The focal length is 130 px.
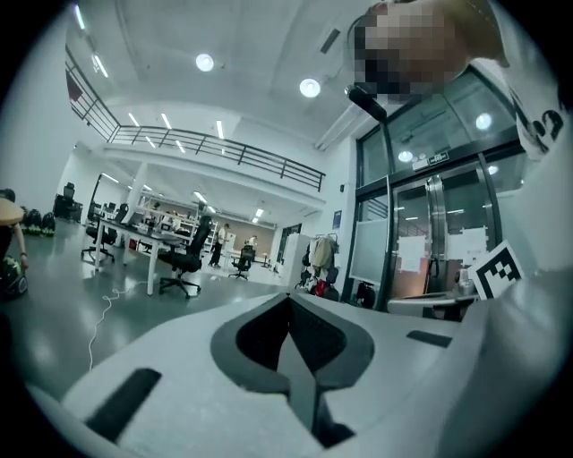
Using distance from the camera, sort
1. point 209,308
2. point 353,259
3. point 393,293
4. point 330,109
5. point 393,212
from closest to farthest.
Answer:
point 209,308
point 393,293
point 393,212
point 353,259
point 330,109

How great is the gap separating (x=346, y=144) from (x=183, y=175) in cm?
494.4

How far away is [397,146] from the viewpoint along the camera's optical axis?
2231 mm

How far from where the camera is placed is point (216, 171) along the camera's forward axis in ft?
10.315

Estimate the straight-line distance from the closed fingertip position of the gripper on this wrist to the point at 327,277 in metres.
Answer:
2.702

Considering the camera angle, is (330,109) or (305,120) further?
(305,120)

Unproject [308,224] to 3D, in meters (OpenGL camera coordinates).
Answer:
(0.815, 0.118, -4.923)

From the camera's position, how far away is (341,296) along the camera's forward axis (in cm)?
269.0

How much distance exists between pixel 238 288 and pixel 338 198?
10.404 feet

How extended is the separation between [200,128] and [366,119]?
6.716m

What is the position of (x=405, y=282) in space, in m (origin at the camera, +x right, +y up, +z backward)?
(1.831, -0.836, -1.601)

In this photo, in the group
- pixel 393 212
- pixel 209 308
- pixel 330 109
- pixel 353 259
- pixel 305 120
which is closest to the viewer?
pixel 209 308

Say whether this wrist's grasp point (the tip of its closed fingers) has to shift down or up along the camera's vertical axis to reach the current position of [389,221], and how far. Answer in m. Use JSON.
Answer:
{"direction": "up", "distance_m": 0.176}

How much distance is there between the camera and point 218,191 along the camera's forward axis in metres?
4.285

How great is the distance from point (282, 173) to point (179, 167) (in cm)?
288.6

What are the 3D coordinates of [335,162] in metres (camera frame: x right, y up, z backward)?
(1.522, 2.053, -3.822)

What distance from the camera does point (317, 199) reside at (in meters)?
3.855

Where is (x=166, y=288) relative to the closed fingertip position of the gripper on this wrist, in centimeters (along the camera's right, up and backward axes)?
(-179.5, -84.7, -140.3)

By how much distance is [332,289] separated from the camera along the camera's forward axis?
8.080 ft

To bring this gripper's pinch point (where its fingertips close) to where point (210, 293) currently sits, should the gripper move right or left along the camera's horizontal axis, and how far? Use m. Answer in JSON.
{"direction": "left", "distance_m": 1.235}

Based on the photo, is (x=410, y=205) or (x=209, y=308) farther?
(x=410, y=205)

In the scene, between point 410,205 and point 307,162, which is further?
point 307,162

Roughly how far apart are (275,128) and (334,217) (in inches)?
142.43

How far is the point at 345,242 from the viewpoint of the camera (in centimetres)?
285.1

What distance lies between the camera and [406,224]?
1797mm

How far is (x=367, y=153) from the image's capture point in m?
3.110

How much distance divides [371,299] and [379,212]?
5.766 ft
